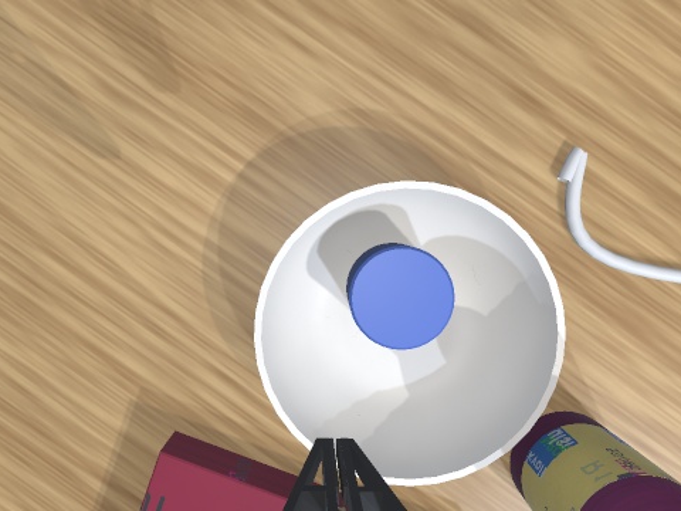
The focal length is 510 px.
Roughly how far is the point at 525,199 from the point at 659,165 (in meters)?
0.061

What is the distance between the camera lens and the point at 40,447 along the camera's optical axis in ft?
0.796

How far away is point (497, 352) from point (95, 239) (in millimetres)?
195

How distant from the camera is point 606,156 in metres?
0.240

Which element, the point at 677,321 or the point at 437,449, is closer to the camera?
the point at 437,449

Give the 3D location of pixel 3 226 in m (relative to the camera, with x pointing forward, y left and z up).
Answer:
(0.235, 0.164, 0.014)

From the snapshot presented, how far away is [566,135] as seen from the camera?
239 millimetres

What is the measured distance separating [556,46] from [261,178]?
146mm

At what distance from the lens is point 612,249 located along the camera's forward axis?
243 millimetres

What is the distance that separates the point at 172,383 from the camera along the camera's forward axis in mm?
242

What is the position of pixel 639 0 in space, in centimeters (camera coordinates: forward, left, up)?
(23.6, -13.2, 11.4)

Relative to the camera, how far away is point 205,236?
23.8 cm

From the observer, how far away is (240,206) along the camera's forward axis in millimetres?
237

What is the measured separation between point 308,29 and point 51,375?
0.208 meters

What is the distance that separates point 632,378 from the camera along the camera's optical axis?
247mm
